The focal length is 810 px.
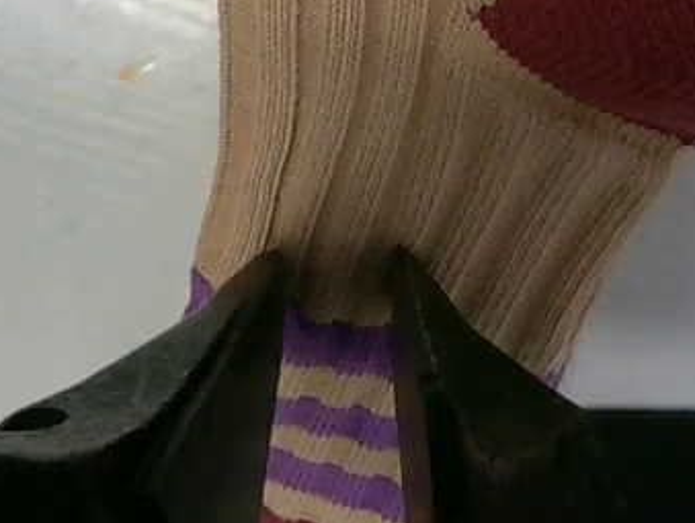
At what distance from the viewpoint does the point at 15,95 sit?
0.145m

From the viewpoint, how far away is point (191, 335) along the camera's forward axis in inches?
4.12

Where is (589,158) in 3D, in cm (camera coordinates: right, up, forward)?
(4.0, 1.7, 13.3)

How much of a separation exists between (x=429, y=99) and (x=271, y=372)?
5.2 centimetres

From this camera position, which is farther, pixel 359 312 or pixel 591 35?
pixel 359 312

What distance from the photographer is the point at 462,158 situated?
135 millimetres

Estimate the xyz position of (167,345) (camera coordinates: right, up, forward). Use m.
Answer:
(-0.022, -0.010, 0.102)

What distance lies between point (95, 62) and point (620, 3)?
88 millimetres

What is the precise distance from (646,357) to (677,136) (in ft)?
0.181

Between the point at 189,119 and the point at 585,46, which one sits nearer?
the point at 585,46

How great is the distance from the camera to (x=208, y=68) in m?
0.138

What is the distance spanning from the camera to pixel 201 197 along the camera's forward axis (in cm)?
15.4

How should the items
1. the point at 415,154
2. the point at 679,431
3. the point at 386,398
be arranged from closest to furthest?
the point at 679,431, the point at 415,154, the point at 386,398

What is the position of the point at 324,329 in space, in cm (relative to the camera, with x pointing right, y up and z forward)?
(-0.4, -1.3, 15.6)

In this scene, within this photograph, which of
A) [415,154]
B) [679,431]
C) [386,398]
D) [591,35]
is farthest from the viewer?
[386,398]

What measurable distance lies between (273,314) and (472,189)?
40mm

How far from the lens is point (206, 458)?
0.087 m

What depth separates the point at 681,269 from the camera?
15.3cm

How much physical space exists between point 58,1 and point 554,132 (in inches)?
3.39

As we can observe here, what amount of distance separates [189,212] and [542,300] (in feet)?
0.225

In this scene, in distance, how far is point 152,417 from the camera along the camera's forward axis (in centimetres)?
7.8

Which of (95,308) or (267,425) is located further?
(95,308)

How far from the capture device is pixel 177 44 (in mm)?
136
